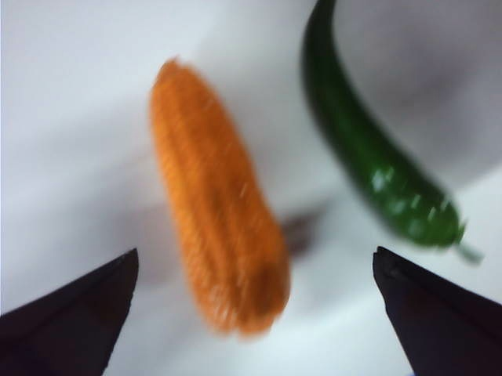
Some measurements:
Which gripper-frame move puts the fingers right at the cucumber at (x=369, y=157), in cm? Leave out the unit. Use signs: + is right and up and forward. (5.8, 2.3, 6.3)
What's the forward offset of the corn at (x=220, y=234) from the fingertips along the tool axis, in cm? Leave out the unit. 2.0
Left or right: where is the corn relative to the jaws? left
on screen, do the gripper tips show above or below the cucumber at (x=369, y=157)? below
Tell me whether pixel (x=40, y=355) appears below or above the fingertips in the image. below
